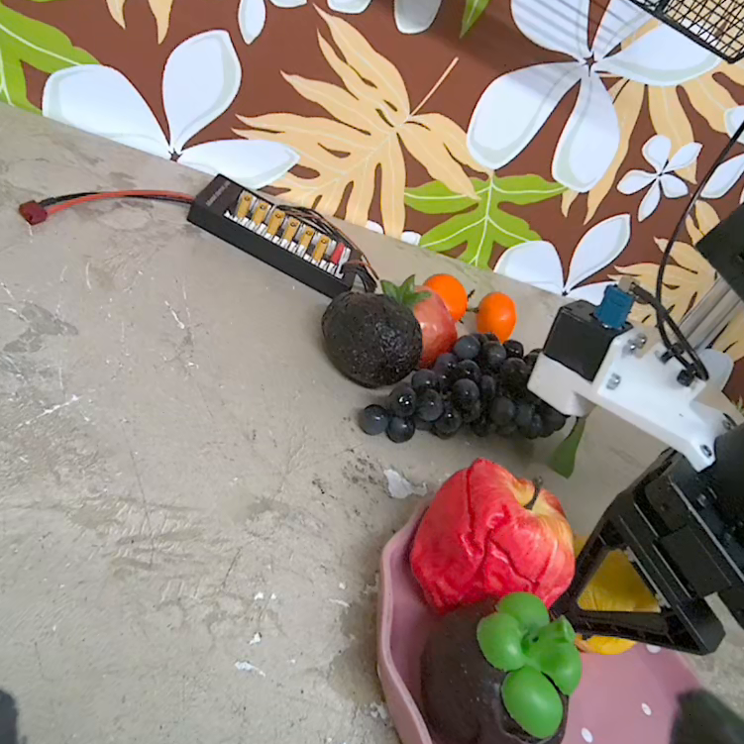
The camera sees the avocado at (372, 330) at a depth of 43 centimetres.
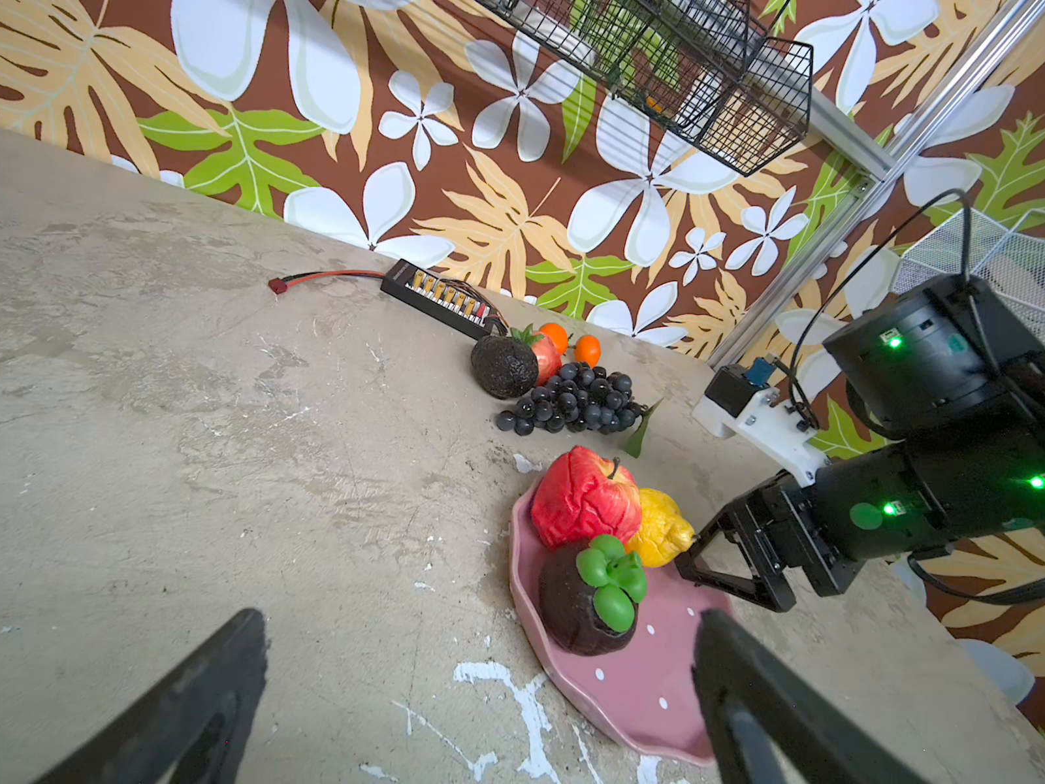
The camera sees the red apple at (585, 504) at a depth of 29 centimetres.
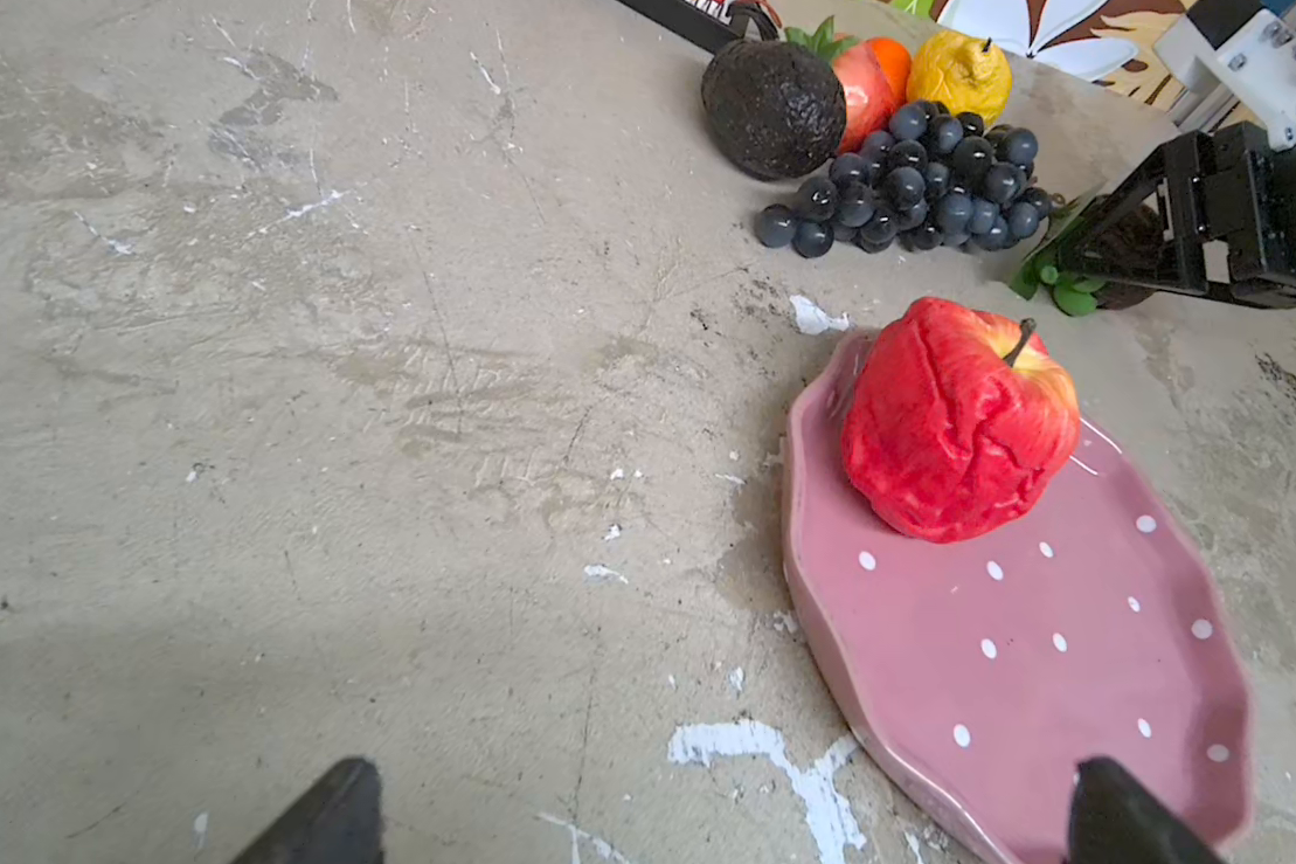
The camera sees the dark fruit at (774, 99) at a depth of 35 centimetres.
